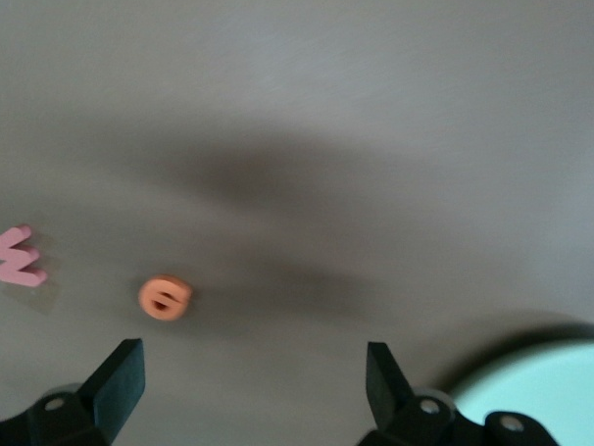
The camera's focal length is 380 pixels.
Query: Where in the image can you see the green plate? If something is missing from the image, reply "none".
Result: (545, 398)
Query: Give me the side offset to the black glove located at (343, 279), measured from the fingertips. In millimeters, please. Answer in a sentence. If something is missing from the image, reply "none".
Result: none
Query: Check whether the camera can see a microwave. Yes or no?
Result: no
